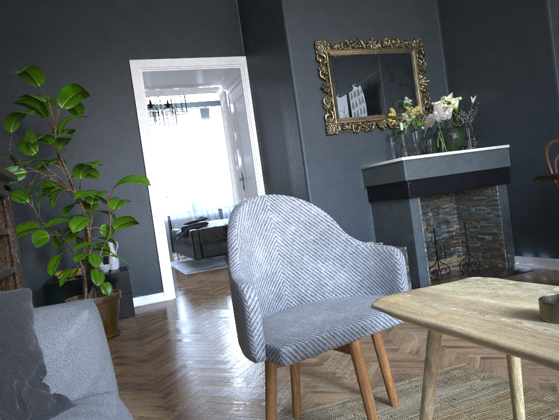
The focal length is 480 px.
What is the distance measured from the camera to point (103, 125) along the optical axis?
4461 mm

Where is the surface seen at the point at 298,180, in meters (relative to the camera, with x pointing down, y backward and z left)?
(-0.31, -4.06, -0.16)

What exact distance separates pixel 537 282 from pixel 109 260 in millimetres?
3345

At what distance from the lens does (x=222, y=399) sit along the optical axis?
201cm

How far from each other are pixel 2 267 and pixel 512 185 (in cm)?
369

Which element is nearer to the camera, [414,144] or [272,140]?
[414,144]

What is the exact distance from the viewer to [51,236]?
4.30m

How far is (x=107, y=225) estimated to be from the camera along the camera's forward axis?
11.5ft

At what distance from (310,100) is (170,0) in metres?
1.90

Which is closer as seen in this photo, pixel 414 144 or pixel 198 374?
pixel 198 374

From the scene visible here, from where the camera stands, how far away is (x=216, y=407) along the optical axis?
6.35ft

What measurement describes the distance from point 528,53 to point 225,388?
3.16 m

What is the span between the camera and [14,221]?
297 cm

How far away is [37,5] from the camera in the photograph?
4.29 meters

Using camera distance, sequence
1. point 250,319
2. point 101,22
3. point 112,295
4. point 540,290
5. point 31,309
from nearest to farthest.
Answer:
point 540,290 < point 31,309 < point 250,319 < point 112,295 < point 101,22

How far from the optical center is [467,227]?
13.9ft

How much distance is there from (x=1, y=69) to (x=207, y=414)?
3745mm

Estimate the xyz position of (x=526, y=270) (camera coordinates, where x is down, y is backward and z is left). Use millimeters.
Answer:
(399, -3636, -1856)

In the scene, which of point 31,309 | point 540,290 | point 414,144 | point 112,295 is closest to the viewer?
point 540,290

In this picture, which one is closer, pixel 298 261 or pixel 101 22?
pixel 298 261

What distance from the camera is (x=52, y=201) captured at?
3.20 metres

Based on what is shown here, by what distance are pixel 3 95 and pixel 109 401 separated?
3994mm

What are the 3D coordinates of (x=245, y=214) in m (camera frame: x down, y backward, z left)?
(-0.01, -1.64, 0.11)
